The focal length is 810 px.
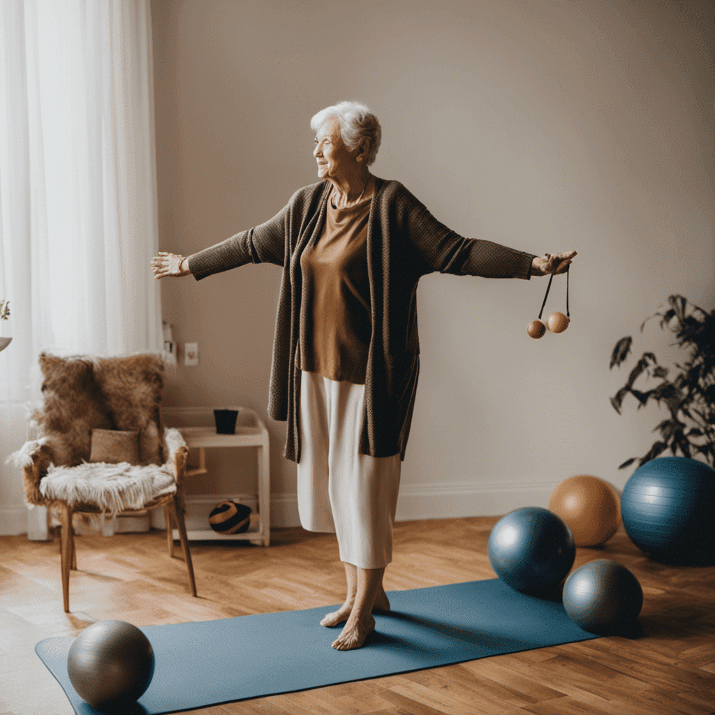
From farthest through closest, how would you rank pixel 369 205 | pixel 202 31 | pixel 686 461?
pixel 202 31 > pixel 686 461 > pixel 369 205

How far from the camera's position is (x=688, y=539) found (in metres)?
3.13

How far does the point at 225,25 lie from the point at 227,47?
10 centimetres

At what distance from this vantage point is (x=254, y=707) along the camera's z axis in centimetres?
200

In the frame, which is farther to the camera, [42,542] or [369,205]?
[42,542]

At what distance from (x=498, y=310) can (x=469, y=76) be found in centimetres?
119

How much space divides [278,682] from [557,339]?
2662mm

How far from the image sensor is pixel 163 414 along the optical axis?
3.82m

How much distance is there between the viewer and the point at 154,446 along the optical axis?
321 centimetres

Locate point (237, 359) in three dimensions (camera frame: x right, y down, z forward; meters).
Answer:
(-0.58, 0.01, 3.93)

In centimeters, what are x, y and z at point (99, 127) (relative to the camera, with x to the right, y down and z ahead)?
(-115, -103, 363)

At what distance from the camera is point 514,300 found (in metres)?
4.19

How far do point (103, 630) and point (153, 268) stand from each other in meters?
1.15

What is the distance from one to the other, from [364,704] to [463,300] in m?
2.47

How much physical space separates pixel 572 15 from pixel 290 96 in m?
1.55

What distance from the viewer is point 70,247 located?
3678 mm

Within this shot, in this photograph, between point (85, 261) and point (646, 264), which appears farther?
point (646, 264)

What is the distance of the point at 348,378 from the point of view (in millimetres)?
2330

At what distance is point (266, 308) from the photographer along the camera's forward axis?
3953mm

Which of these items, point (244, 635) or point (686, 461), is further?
point (686, 461)

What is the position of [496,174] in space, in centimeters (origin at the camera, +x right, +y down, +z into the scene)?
(71, -94, 414)

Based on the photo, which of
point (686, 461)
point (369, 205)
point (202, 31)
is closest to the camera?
point (369, 205)

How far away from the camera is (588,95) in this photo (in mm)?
4258
